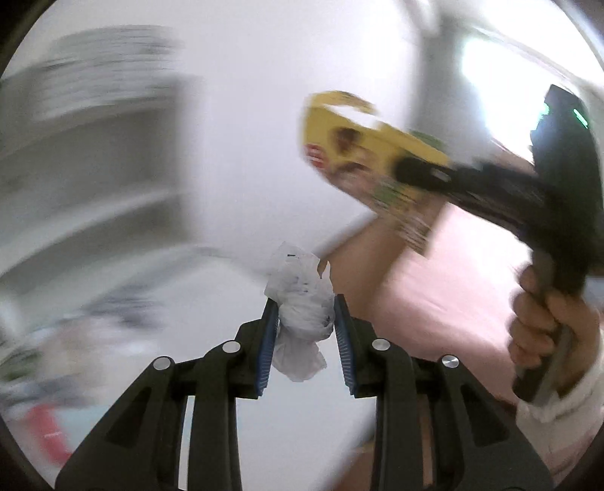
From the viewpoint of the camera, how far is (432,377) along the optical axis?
0.066 m

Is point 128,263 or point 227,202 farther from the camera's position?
point 227,202

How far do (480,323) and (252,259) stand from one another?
94.7 cm

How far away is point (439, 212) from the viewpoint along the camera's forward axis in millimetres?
148

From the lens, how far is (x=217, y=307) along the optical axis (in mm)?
334

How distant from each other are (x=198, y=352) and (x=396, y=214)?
0.282 meters

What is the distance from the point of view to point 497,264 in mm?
1008

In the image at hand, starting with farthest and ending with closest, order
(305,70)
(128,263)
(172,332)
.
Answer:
(305,70) → (128,263) → (172,332)

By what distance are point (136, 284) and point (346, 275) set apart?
52.79 inches

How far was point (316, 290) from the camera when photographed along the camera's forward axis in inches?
4.66

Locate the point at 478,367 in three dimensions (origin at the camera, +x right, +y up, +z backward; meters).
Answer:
(0.620, -0.425, -0.560)

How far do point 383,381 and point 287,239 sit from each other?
1.067m

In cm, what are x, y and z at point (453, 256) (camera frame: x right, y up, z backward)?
(78.0, -4.9, -102.4)

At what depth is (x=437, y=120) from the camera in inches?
88.92

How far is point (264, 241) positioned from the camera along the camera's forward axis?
3.195 ft

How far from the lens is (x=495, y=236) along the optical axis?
137.8cm

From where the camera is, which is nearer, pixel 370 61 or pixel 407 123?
pixel 370 61
